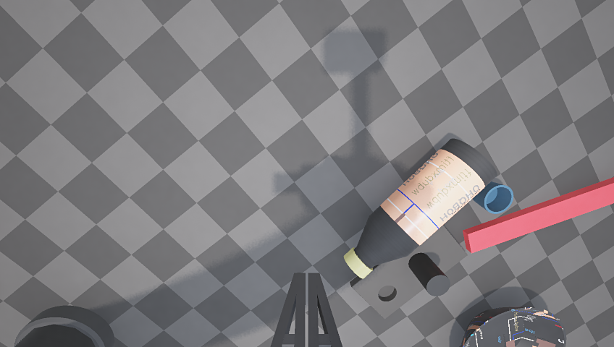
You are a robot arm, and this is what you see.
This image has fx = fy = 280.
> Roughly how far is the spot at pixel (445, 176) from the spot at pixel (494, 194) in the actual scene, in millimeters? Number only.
102
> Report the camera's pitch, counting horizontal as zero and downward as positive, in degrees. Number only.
73
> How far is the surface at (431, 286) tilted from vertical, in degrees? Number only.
90
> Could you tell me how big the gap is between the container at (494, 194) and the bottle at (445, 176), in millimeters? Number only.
18
